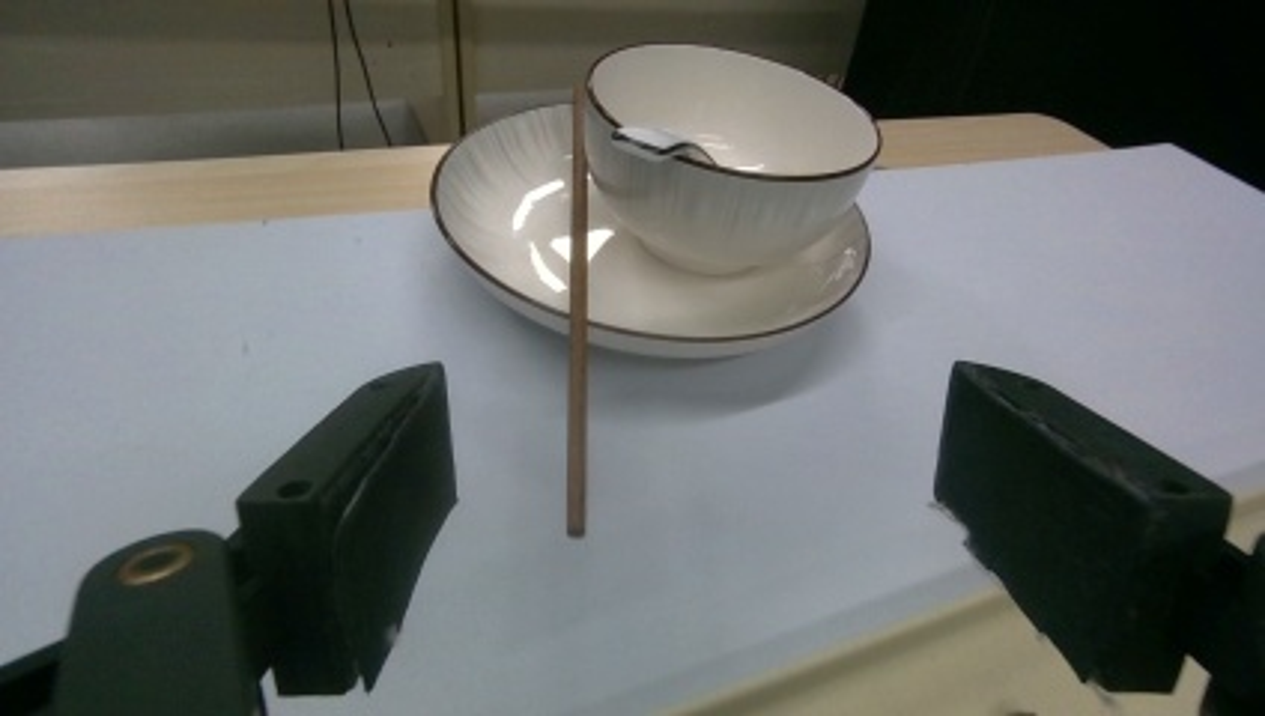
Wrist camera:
How much is the width of the bowl @ <732, 216>? Tell me briefly.

Just about 10.6 cm.

how far away is the chopstick @ <577, 267> from the white plate @ <669, 311>
Tell me briefly.

approx 5.3 cm

Say the depth of the chopstick. Tell me briefly.

Looks like 21.7 cm.

Depth reading at the bowl @ <732, 216>? Answer in a sentence.

I'd estimate 21.9 cm.

